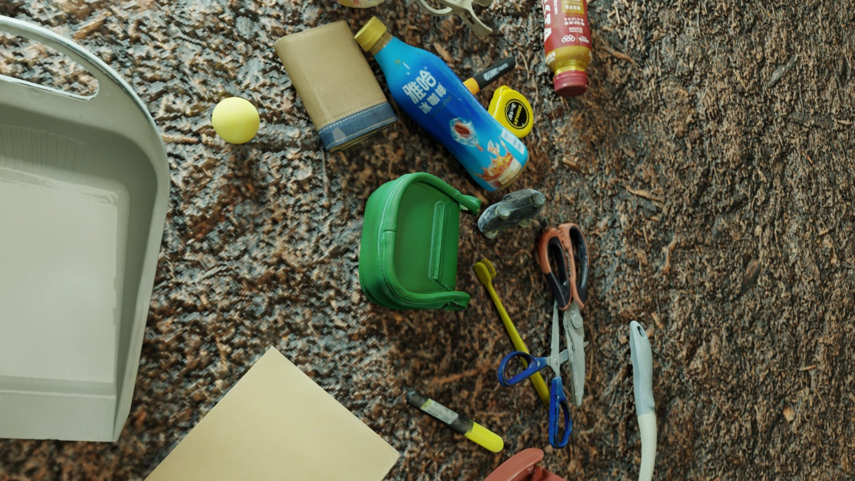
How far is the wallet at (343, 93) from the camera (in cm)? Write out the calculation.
Edge pixels: (307, 29), (364, 138)
True size across the line of sight ≈ 12.1 cm
Size in pixels = √((364 − 307)² + (138 − 29)²) = 123 px
Focal length ≈ 610 px
Distance from the camera = focal length × true size ÷ size in pixels = 610 × 12.1 ÷ 123 = 60.0 cm
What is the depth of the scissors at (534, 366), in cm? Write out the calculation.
Edge pixels: (555, 302), (555, 448)
True size across the line of sight ≈ 16.3 cm
Size in pixels = 448 − 302 = 146 px
Distance from the camera = focal length × true size ÷ size in pixels = 610 × 16.3 ÷ 146 = 68.1 cm
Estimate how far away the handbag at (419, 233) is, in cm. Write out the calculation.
Edge pixels: (419, 172), (419, 309)
True size across the line of sight ≈ 13.6 cm
Size in pixels = 309 − 172 = 137 px
Distance from the camera = focal length × true size ÷ size in pixels = 610 × 13.6 ÷ 137 = 60.6 cm
